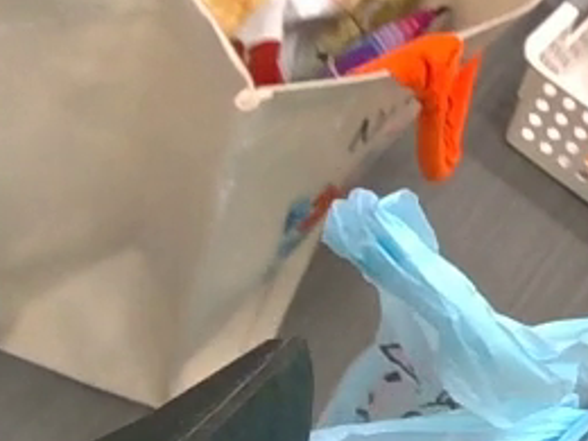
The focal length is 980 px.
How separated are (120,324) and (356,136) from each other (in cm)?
17.1

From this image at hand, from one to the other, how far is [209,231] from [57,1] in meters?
0.096

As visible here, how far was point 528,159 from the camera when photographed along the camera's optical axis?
0.641 metres

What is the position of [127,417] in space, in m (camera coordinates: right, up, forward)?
(-0.079, -0.100, 0.523)

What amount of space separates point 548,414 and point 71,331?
345 millimetres

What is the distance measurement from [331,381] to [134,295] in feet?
0.370

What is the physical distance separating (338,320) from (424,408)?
0.320 meters

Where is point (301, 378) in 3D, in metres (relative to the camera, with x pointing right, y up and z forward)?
(0.002, -0.023, 0.146)

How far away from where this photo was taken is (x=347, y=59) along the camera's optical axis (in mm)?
518

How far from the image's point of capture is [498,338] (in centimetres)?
21.0

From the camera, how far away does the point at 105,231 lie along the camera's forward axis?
49.1 centimetres

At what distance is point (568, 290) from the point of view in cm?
59.1

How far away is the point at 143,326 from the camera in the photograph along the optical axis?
1.696 feet

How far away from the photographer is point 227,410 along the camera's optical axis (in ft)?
0.378

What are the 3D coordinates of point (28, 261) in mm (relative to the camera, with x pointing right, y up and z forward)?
(-117, -19, 487)

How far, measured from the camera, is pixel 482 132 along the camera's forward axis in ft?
2.131

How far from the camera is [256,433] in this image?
0.123m
